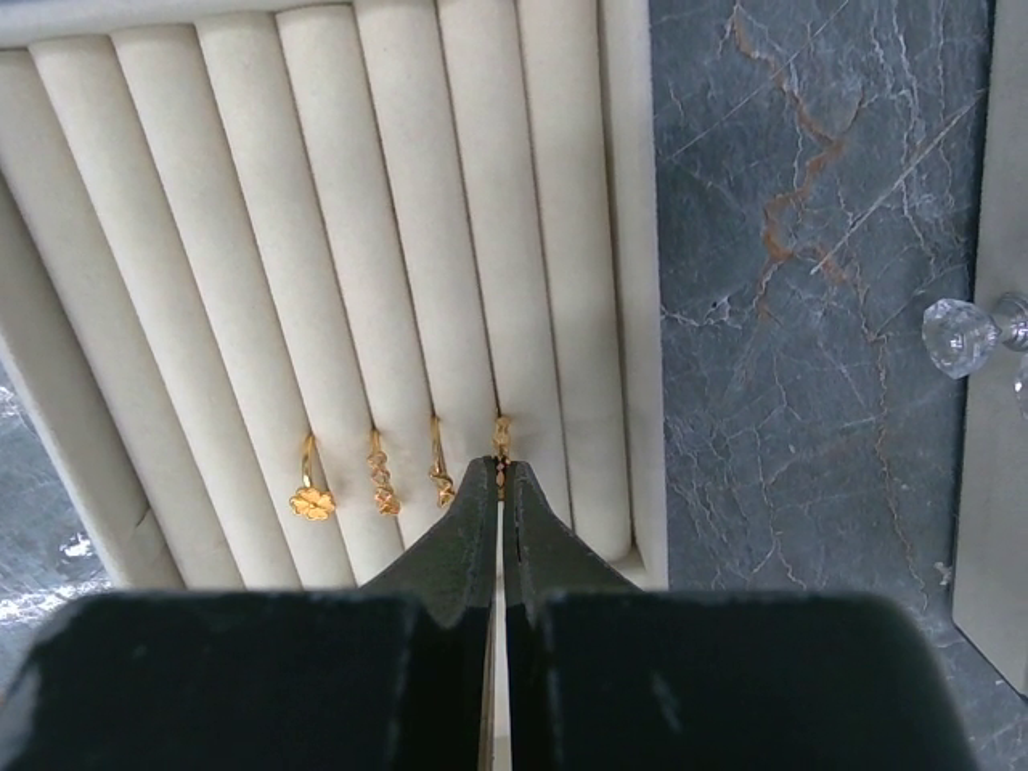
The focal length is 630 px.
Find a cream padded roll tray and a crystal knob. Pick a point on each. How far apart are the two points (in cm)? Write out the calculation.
Cream padded roll tray: pixel (333, 220), depth ≈ 13.2 cm
Crystal knob: pixel (961, 336), depth ≈ 14.4 cm
Gap in the image plane ≈ 14.3 cm
Depth gap = 14.4 - 13.2 = 1.2 cm
Straight-line distance = √(gap in the image plane² + depth gap²) = √(14.3² + 1.2²) = 14.4 cm
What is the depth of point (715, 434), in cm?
17.7
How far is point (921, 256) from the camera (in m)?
0.159
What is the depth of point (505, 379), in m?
0.150
